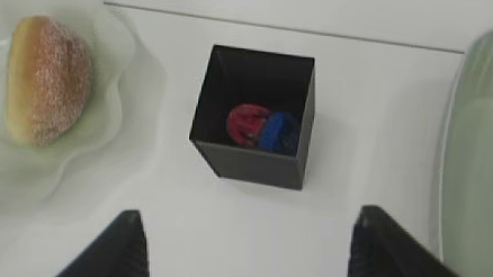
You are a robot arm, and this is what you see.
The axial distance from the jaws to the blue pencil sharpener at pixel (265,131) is 11 inches.
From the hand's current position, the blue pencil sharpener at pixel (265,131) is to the right.
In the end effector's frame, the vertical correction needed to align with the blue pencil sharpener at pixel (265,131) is 5 inches down.
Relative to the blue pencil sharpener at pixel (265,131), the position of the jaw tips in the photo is lower.
